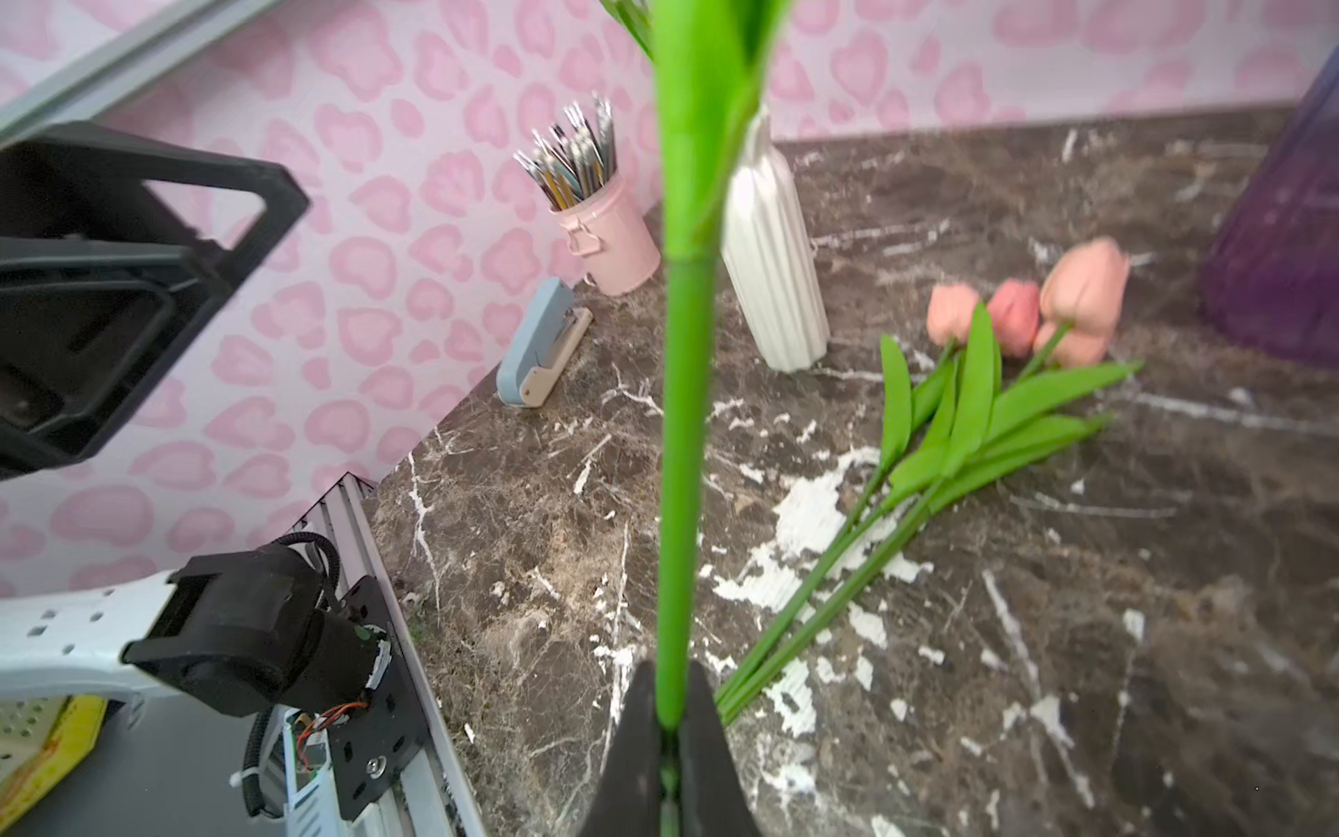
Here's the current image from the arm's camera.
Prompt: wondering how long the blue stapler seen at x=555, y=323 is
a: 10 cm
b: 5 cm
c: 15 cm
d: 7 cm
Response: c

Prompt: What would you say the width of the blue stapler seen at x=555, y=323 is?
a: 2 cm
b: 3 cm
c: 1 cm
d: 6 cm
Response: d

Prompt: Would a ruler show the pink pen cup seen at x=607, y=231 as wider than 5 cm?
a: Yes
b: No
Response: a

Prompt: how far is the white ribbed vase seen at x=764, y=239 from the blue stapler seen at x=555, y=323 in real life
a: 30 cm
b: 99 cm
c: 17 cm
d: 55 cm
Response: a

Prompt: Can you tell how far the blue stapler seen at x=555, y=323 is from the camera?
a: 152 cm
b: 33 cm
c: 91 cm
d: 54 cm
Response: d

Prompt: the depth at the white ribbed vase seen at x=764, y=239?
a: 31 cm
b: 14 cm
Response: a

